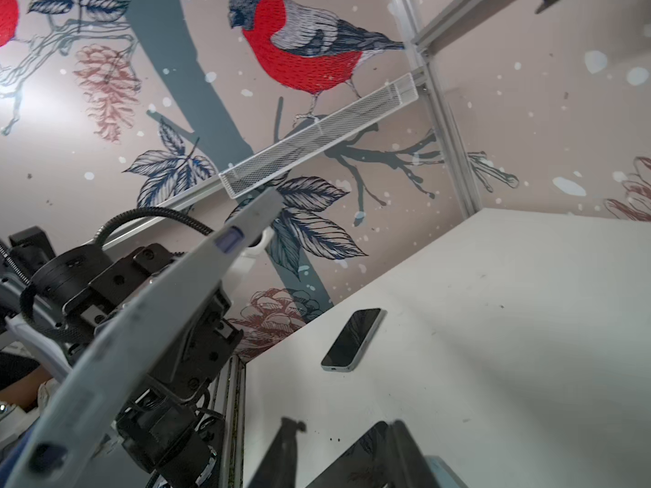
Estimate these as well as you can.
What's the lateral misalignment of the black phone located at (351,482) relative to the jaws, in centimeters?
right 1.2 centimeters
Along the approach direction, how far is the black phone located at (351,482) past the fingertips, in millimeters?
141 millimeters
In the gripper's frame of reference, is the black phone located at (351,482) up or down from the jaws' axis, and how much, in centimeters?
down 27.6 centimeters
